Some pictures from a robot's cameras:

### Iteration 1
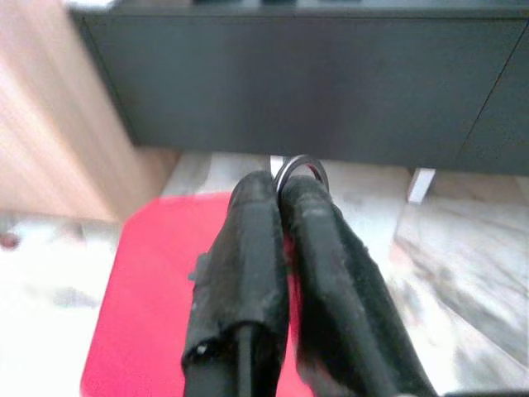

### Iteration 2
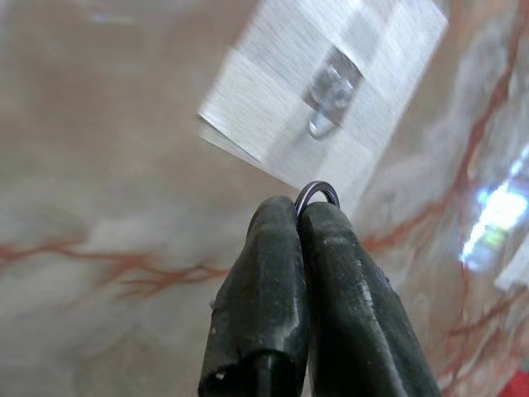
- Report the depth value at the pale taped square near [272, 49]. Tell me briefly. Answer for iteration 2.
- About 12.4 cm.
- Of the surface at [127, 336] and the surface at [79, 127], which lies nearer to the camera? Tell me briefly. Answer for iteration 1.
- The surface at [127, 336] is the nearer one.
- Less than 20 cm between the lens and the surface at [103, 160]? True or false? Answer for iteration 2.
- True.
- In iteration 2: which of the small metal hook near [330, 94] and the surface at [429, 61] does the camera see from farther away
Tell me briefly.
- The surface at [429, 61] is further away.
